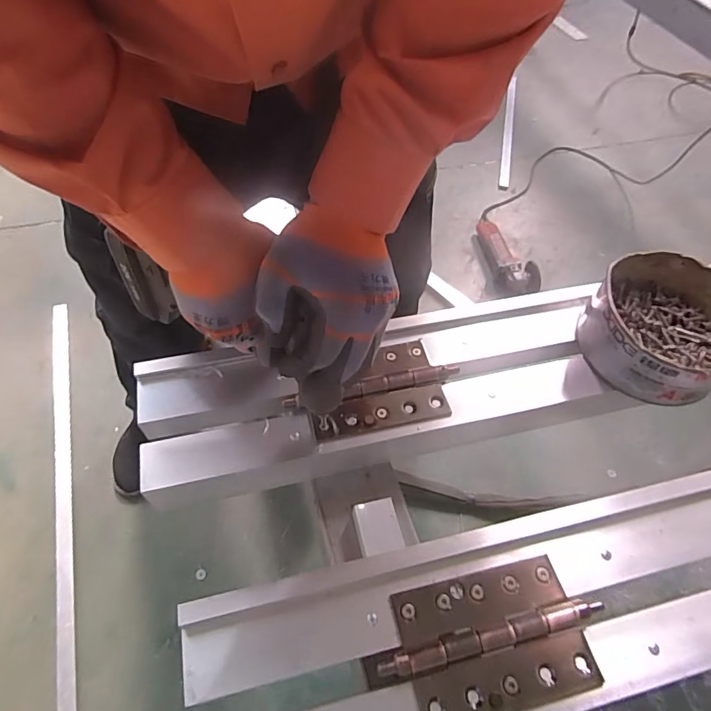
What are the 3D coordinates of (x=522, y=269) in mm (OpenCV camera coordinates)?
(487, -252, 1407)

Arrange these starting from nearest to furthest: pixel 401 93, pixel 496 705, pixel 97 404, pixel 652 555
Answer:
pixel 401 93 < pixel 496 705 < pixel 652 555 < pixel 97 404

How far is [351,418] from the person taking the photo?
0.501m

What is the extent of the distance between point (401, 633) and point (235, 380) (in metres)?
0.291

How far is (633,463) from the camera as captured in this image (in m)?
1.201

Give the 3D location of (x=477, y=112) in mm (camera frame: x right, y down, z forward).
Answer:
(72, -145, 282)

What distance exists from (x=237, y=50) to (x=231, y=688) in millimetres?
444

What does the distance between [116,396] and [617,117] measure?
232.6cm

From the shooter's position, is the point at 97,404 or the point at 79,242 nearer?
the point at 79,242

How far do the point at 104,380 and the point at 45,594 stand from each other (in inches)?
18.38

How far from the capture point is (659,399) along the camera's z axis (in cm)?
53.9

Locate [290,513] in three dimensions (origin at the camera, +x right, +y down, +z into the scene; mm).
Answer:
(-139, 335, 1013)

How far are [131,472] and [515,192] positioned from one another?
5.056 feet

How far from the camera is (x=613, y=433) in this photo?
4.186 feet

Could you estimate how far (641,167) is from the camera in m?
1.856

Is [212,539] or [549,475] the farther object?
[549,475]

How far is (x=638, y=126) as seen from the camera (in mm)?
2124

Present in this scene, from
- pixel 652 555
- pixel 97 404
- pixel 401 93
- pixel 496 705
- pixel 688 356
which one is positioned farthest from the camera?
pixel 97 404

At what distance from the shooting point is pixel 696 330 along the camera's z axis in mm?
578

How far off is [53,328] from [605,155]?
2.071 meters

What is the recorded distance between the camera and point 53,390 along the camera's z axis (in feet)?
3.728

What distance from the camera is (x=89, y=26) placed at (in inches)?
9.92

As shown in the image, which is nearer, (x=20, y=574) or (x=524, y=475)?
(x=20, y=574)
